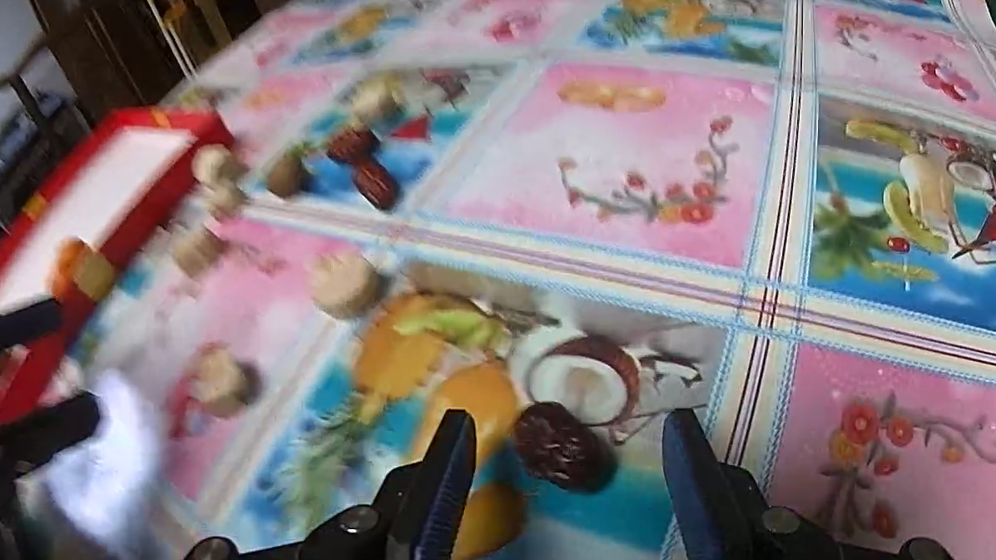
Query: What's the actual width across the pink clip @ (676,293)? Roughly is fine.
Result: No pink clip in view, so I can't say.
